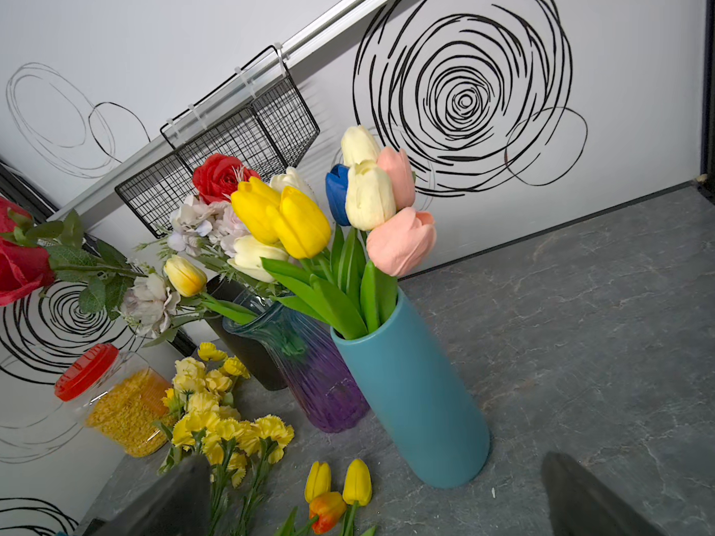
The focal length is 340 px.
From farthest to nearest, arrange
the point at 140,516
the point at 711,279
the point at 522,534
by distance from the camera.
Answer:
the point at 711,279 > the point at 522,534 > the point at 140,516

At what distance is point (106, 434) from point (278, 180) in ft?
2.184

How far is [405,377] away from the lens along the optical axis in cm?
28.4

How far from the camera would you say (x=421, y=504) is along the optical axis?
1.192 ft

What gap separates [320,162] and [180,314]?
0.355m

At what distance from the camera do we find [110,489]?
0.684 metres

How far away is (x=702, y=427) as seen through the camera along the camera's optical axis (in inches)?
11.20

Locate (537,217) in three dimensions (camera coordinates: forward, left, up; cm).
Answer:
(60.2, -32.7, 8.5)

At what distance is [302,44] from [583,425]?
0.574 meters

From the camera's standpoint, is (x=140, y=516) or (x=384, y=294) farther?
(x=384, y=294)

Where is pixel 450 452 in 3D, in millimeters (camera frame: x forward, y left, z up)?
(324, -91, -167)

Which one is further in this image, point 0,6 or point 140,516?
point 0,6

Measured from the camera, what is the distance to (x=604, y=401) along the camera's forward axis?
340 mm

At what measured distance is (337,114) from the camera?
0.584 m

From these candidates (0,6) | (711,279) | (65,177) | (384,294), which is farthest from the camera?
(65,177)

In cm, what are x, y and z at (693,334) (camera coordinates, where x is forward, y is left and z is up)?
(34.0, -35.9, -6.6)

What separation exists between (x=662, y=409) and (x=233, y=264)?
41.2 cm

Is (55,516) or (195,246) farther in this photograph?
(55,516)

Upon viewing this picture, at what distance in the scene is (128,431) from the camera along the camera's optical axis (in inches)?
26.21

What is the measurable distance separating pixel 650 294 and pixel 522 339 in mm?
157

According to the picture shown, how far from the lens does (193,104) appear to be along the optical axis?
0.578 meters

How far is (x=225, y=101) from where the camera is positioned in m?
0.564

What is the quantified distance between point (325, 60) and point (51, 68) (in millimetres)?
492
